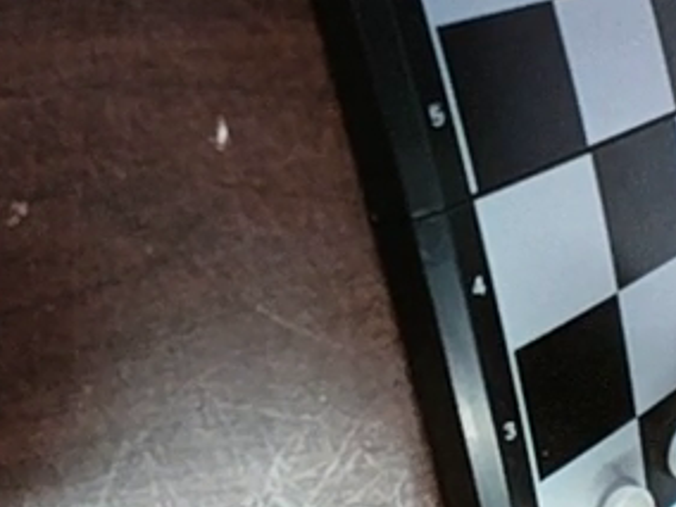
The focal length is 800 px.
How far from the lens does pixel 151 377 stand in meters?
0.139

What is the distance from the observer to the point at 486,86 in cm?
14.9

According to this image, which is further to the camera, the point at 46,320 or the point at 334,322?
the point at 334,322

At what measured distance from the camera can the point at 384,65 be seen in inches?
5.44

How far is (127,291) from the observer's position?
136 mm

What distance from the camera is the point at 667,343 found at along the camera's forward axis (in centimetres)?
18.0

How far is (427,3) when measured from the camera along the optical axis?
14.1cm

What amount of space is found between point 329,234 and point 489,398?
0.045m

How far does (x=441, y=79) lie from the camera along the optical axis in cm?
14.4

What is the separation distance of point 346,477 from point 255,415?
0.025m

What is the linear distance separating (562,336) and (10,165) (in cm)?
11.2

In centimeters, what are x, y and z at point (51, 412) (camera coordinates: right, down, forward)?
(-4.9, 2.8, 13.1)

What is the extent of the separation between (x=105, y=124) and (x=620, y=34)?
0.111m

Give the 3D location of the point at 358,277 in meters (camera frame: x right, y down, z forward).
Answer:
(0.004, 0.005, 0.157)

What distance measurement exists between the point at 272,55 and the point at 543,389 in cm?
8.6

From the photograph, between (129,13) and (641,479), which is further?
(641,479)

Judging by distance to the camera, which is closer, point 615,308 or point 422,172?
point 422,172

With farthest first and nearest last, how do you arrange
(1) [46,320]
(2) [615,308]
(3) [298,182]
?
1. (2) [615,308]
2. (3) [298,182]
3. (1) [46,320]

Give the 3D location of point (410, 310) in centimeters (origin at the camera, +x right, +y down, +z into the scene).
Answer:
(1.4, 1.1, 15.5)

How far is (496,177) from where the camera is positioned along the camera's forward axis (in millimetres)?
151

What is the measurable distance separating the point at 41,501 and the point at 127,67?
3.07 inches

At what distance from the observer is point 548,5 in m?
0.155

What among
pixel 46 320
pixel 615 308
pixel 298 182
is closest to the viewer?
pixel 46 320
